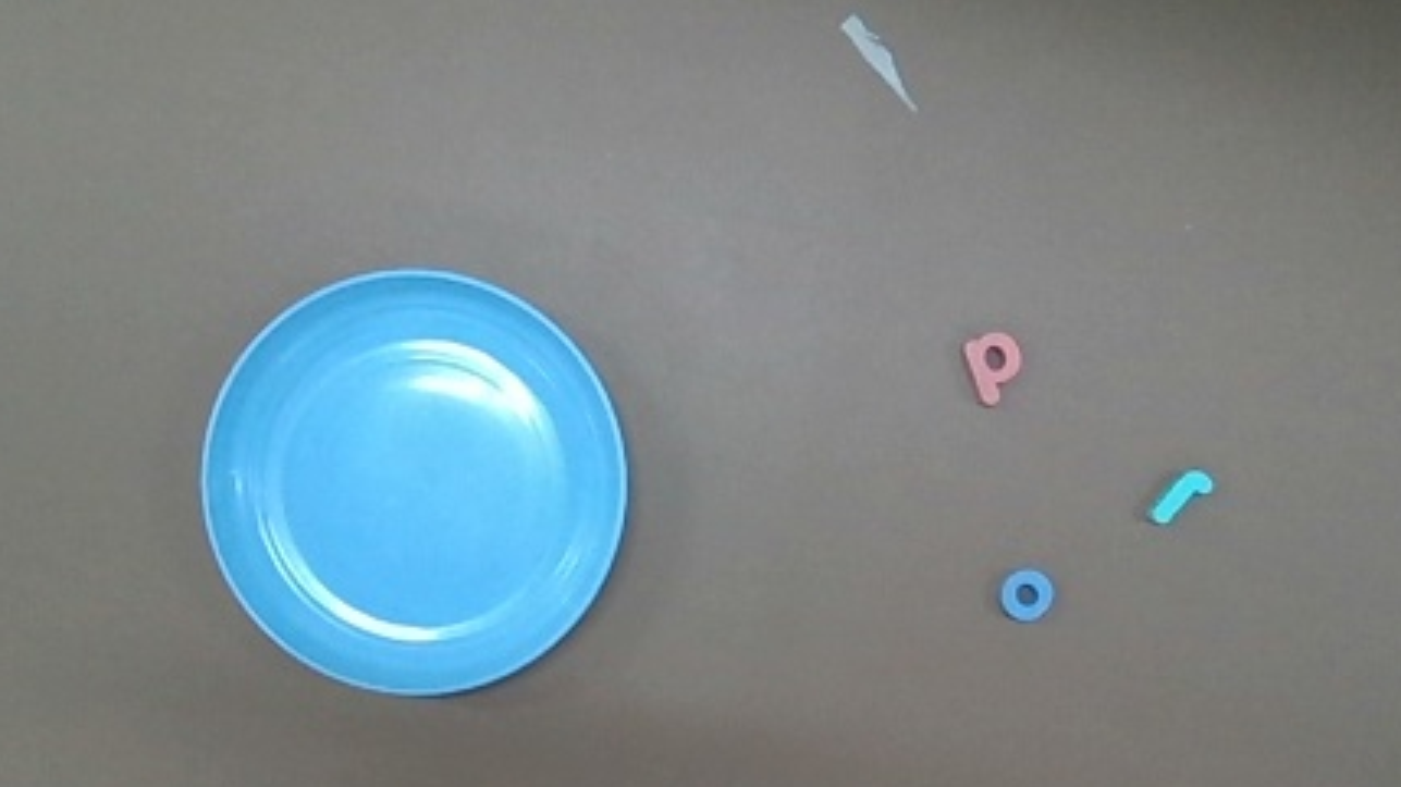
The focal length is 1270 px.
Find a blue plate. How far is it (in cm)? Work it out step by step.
Location: (413, 484)
Edges: (204, 483), (625, 483)
Apparent size = 625 - 204 = 421 px
True size ~ 19.6 cm
Depth = focal length * true size / apparent size = 1270 * 19.6 / 421 = 59.1 cm
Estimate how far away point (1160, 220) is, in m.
0.606
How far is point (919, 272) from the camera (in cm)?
60.7
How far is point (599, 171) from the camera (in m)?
0.602
